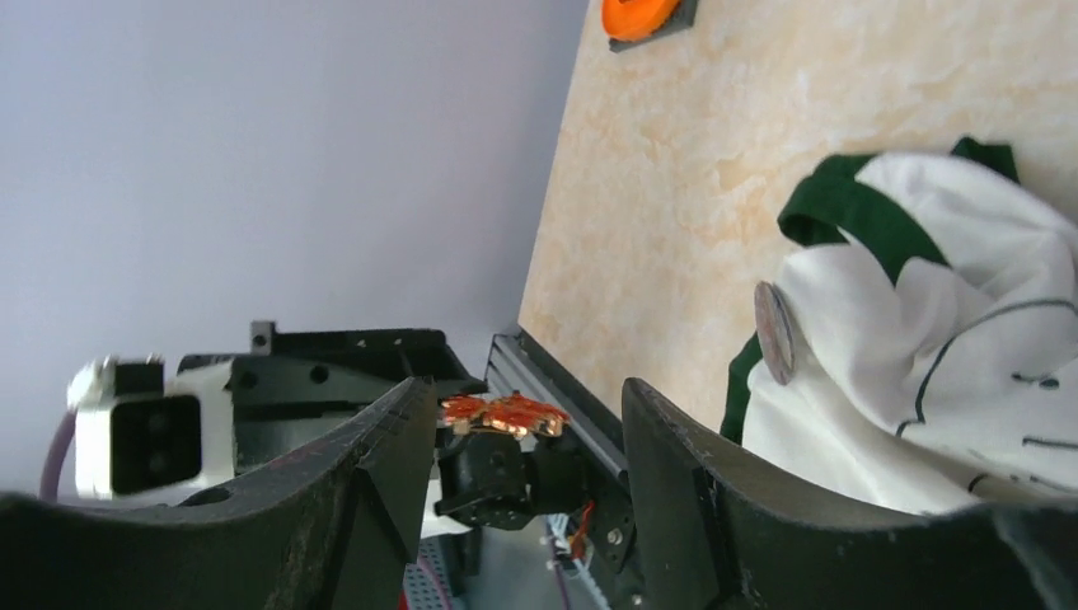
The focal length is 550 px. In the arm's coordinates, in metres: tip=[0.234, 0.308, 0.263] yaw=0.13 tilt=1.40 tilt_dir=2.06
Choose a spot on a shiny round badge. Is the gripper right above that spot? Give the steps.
Shiny round badge: pixel (773, 311)
Going straight down, the gripper lands at: (854, 413)
Offset right in the picture ≈ -0.009 m
Offset up in the picture ≈ 0.039 m
Picture right, in the arm's axes = (cos(yaw), sin(yaw)) = (cos(0.13), sin(0.13)) = (0.992, 0.130)
Picture up, in the arm's axes = (-sin(yaw), cos(yaw)) = (-0.130, 0.992)
Move = offset right × picture right + offset up × picture up = -0.009 × (0.992, 0.130) + 0.039 × (-0.130, 0.992) = (-0.014, 0.038) m
New position = tip + move = (0.234, 0.308) + (-0.014, 0.038) = (0.220, 0.346) m
Length of the move = √((-0.014)² + 0.038²) = 0.040 m
Lined up (within 0.02 m)? 0.040 ≥ 0.02, so no
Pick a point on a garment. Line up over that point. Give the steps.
Garment: pixel (922, 420)
Going straight down, the gripper lands at: (854, 413)
Offset right in the picture ≈ 0.023 m
Offset up in the picture ≈ -0.005 m
Picture right, in the arm's axes = (cos(yaw), sin(yaw)) = (cos(0.13), sin(0.13)) = (0.992, 0.130)
Picture up, in the arm's axes = (-sin(yaw), cos(yaw)) = (-0.130, 0.992)
Move = offset right × picture right + offset up × picture up = 0.023 × (0.992, 0.130) + (-0.005) × (-0.130, 0.992) = (0.023, -0.002) m
New position = tip + move = (0.234, 0.308) + (0.023, -0.002) = (0.257, 0.306) m
Length of the move = √(0.023² + (-0.002)²) = 0.023 m
Already lined up (within 0.02 m)? 0.023 ≥ 0.02, so no
